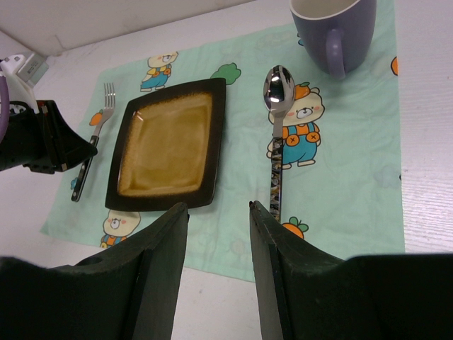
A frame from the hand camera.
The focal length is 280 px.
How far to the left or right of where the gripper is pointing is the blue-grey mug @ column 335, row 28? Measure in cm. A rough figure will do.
Probably 11 cm to the right.
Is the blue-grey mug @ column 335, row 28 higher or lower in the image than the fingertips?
The blue-grey mug @ column 335, row 28 is higher in the image.
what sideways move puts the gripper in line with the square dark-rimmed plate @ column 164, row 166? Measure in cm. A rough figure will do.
9 cm to the left, more or less.
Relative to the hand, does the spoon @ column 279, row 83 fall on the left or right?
The spoon @ column 279, row 83? right.
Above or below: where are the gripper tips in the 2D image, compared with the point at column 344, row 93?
In the 2D image, the gripper tips are below the point at column 344, row 93.
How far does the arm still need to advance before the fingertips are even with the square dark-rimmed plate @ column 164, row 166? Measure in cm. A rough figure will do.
19 cm ahead.
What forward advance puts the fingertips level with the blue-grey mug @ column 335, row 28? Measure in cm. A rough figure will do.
Approximately 19 cm.
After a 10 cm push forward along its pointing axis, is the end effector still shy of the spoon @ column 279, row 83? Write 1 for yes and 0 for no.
1
